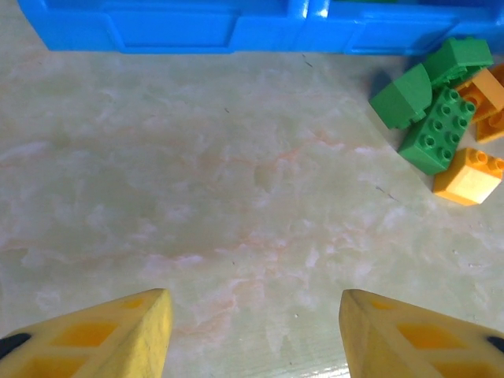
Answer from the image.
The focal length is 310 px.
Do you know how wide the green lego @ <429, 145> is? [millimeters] About 32 millimeters
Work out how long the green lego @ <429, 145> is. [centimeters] About 6.5 centimeters
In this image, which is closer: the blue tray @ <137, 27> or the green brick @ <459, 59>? The blue tray
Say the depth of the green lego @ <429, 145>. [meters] About 0.227 meters
